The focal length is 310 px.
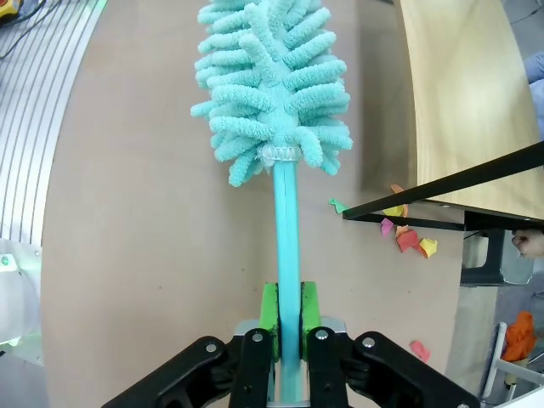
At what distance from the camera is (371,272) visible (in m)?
0.353

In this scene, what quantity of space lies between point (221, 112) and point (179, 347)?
1.036 ft

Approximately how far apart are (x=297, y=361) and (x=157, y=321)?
287 mm

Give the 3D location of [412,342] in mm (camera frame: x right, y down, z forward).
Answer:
(189, 165, 343)

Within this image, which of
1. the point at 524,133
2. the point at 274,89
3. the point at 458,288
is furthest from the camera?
the point at 458,288

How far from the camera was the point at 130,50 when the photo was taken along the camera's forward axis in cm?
39.2

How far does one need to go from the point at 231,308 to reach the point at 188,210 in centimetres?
12.9

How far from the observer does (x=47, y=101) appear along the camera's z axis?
16.95 inches

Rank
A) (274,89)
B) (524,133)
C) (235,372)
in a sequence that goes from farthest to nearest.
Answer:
(524,133), (274,89), (235,372)

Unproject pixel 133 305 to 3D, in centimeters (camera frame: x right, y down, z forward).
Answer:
(-16.7, 11.7, 35.8)

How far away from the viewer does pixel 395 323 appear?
34.7cm

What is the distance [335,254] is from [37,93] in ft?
1.899

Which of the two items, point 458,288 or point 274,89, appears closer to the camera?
point 274,89

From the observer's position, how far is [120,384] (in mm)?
347

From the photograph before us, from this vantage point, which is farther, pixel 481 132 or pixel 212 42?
pixel 481 132

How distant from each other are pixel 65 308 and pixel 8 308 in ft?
0.447

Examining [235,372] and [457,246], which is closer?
[235,372]

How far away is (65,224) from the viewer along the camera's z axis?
36.9 centimetres

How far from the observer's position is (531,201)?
7.85 inches

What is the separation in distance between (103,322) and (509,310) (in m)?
1.626

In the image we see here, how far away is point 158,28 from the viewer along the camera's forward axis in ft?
1.292

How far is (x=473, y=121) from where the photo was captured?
0.675 feet

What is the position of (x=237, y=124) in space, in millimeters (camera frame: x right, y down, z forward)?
(-11, -36, 123)
